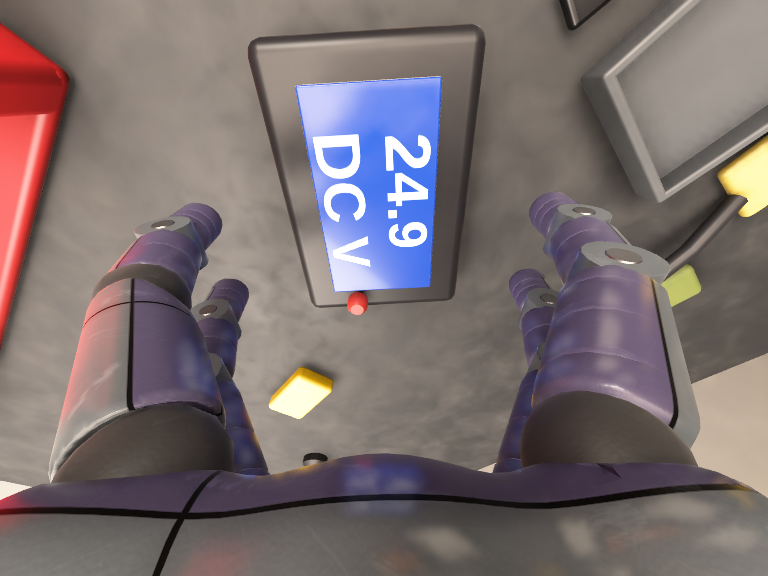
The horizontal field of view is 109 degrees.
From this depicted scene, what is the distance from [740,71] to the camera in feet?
0.518

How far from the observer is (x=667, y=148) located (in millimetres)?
180

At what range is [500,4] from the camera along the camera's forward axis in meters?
0.145

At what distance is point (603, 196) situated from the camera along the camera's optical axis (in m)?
0.206

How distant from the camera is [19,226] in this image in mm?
196

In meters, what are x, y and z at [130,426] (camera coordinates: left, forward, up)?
(0.038, 0.041, -0.021)

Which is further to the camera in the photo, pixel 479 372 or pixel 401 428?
pixel 401 428

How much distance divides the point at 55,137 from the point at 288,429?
0.367m

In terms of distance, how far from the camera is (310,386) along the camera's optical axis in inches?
11.81

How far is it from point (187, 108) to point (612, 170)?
0.284 m

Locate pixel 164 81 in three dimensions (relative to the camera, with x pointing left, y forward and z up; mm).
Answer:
(127, 160, 120)

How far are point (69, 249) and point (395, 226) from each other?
0.855 ft

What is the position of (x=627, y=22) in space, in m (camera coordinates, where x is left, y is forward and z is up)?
(-0.133, 0.151, 0.145)

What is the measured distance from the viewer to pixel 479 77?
0.466 ft

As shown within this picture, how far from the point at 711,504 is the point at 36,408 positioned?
572 mm

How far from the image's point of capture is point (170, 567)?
2.5cm

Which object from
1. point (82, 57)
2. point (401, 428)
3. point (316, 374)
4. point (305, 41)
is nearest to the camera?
point (305, 41)

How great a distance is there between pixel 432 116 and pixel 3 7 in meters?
0.227

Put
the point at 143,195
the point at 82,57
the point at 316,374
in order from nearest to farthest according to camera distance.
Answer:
1. the point at 82,57
2. the point at 143,195
3. the point at 316,374

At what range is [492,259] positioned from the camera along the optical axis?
0.770ft

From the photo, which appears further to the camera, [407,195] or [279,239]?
[279,239]

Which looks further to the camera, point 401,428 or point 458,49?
point 401,428

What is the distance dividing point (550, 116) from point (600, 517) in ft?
0.705
